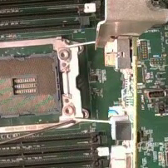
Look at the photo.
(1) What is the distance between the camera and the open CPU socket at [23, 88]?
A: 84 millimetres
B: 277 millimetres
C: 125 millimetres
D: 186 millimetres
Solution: B
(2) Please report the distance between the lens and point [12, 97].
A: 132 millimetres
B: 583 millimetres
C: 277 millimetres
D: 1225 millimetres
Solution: C
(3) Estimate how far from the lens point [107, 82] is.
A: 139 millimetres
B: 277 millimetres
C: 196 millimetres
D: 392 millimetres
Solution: B
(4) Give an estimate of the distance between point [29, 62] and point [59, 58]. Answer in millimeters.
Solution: 25 millimetres
